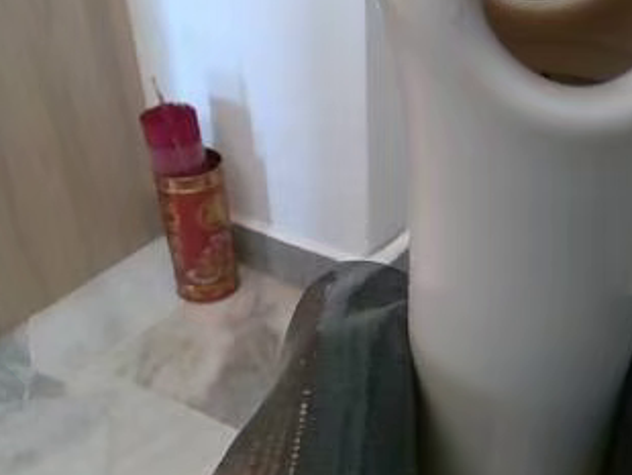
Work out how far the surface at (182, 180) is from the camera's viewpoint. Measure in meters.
It's 1.206 m away.
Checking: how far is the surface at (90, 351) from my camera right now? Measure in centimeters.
Maybe 124.0 cm.
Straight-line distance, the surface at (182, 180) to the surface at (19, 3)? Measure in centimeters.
roughly 31.0 cm
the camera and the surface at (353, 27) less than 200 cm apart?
yes
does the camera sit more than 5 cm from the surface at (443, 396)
yes
